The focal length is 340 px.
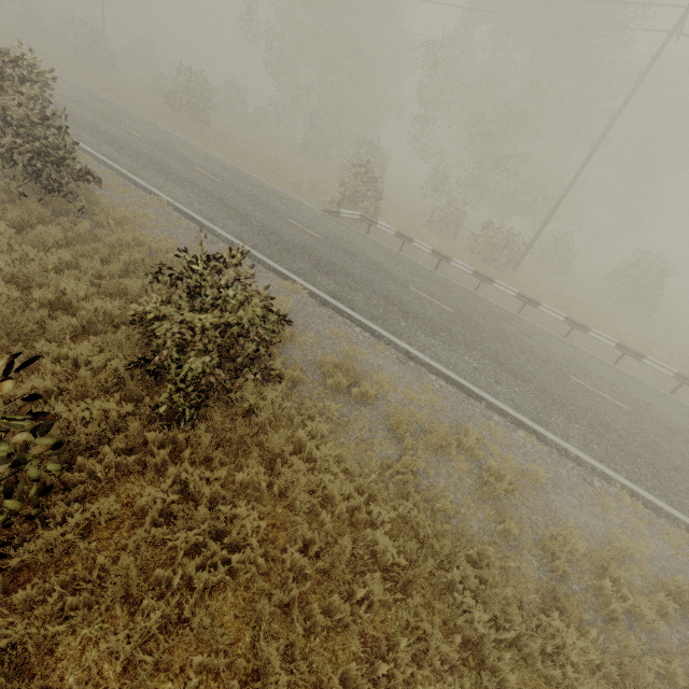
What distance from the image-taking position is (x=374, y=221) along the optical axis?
1644 centimetres

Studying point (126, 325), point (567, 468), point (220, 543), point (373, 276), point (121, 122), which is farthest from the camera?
point (121, 122)

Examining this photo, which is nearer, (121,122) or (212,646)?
(212,646)

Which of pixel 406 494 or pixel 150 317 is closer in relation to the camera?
pixel 150 317

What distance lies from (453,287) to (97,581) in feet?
44.9

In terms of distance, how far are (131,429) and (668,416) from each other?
47.1ft

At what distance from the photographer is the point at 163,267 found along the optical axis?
4.98 metres

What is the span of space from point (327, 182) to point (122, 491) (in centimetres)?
2342

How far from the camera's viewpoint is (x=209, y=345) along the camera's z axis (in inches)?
206

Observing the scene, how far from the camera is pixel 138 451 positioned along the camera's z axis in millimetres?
4938

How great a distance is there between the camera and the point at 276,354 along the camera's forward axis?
22.4ft

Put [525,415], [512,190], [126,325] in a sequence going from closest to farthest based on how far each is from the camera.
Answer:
[126,325], [525,415], [512,190]

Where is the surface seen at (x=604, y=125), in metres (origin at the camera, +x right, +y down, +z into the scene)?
(17.12, -14.43, 22.69)

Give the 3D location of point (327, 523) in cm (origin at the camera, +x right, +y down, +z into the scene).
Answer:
(-23, 249, 478)

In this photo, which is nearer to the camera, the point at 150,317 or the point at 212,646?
the point at 212,646

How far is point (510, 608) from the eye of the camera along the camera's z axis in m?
4.33

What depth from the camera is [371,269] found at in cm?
1266

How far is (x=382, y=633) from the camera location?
4.19m

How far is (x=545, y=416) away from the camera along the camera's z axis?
859 centimetres

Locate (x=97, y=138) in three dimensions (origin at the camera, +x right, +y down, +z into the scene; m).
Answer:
(-10.74, -8.96, 14.97)

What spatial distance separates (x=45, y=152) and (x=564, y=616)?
14004mm
